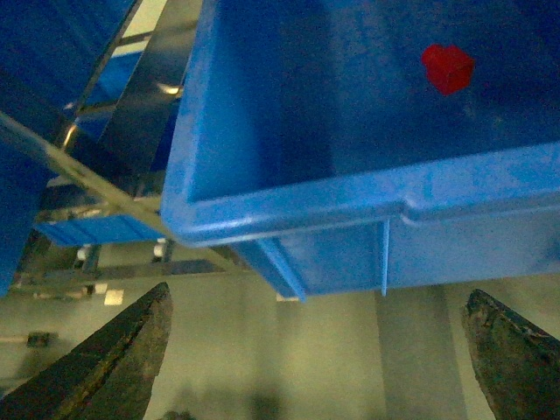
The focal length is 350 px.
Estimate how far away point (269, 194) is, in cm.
16.8
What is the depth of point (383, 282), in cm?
24.9
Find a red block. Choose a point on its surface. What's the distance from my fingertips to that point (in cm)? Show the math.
Where the fingertips would meet: at (316, 297), depth ~ 10.1 cm
Red block: at (448, 69), depth ~ 37.5 cm
Ahead = object depth - fingertip depth = 37.5 - 10.1 = 27.4 cm
Right of the fingertips ~ 16.6 cm
Down from the fingertips ~ -18.2 cm
Straight-line distance = sqrt(ahead**2 + right**2 + down**2) = sqrt(27.4**2 + 16.6**2 + (-18.2)**2) = 36.8 cm
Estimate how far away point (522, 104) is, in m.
0.365
